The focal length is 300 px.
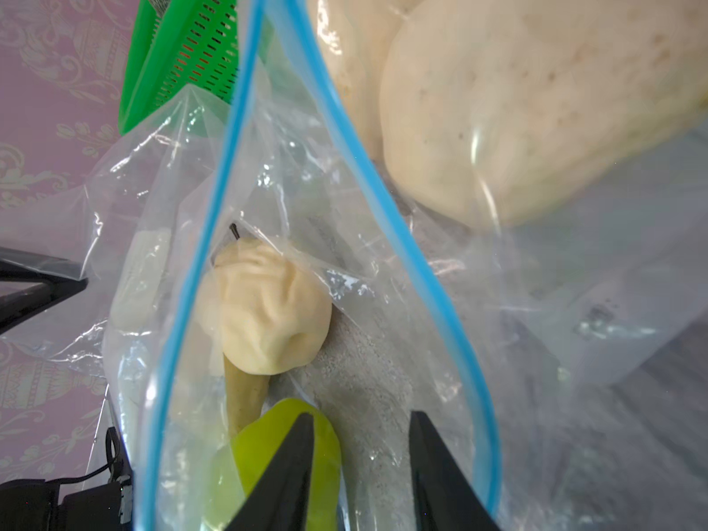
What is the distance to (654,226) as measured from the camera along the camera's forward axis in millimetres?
92

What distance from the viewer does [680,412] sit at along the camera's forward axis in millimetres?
84

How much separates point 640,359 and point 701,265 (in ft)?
0.099

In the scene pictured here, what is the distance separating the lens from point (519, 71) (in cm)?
6.8

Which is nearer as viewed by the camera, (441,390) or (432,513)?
(432,513)

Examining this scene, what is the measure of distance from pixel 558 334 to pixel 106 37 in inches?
29.62

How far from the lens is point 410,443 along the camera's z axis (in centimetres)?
9.3

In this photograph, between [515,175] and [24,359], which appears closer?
[515,175]

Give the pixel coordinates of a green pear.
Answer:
(251, 450)

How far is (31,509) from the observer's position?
0.321 meters

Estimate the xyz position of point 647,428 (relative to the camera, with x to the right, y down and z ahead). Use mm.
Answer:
(87, 45, 88)

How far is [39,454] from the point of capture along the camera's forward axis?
0.563m

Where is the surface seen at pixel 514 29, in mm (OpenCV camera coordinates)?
(37, -51, 67)

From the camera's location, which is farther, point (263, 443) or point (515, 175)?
point (263, 443)

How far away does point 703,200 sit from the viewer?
8.5 centimetres

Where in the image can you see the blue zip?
(209, 230)

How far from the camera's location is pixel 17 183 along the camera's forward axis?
1.563 feet

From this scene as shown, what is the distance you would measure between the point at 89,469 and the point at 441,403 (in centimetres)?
80.9

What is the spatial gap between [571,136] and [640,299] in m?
0.061
